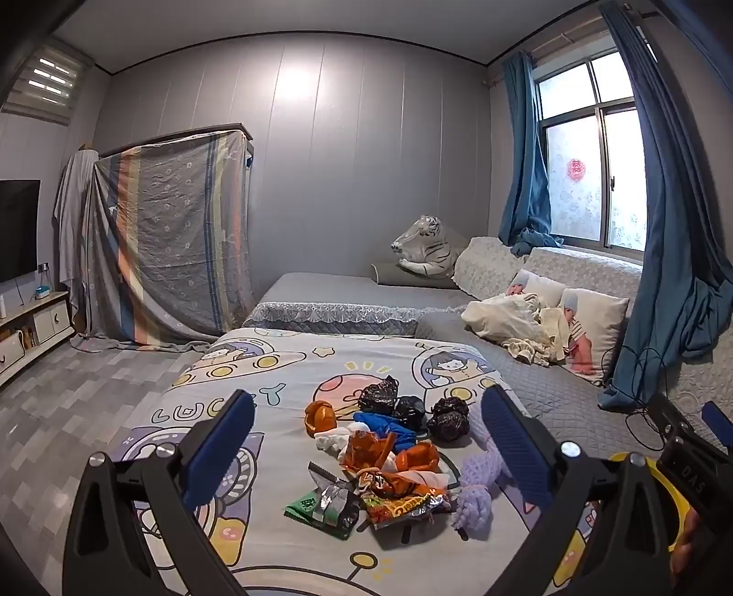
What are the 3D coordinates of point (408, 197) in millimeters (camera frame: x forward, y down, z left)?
(2376, -1031, -379)

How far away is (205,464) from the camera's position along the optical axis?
7.0cm

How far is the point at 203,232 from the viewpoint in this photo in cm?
169.9

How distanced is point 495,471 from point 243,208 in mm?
2100

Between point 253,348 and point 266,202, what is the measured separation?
194.3 centimetres

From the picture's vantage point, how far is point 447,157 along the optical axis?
231.4cm

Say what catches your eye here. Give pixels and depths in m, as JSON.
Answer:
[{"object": "striped cloth", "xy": [169, 234], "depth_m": 1.644}, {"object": "white tiger toy", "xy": [423, 248], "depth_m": 2.327}]

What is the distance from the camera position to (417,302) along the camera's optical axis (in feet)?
5.993

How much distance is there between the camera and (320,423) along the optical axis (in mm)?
401

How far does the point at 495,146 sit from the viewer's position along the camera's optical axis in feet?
7.457

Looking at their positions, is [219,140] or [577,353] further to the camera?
[219,140]

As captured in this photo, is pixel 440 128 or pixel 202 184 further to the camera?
pixel 440 128

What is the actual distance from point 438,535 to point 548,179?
245.3cm

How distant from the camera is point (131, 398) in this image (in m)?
1.135

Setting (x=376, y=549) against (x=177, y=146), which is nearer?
(x=376, y=549)

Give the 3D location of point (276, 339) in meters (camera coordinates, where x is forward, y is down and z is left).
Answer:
(0.730, 0.075, 0.244)

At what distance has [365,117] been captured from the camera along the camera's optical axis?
2.101m

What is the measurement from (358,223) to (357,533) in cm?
237.4
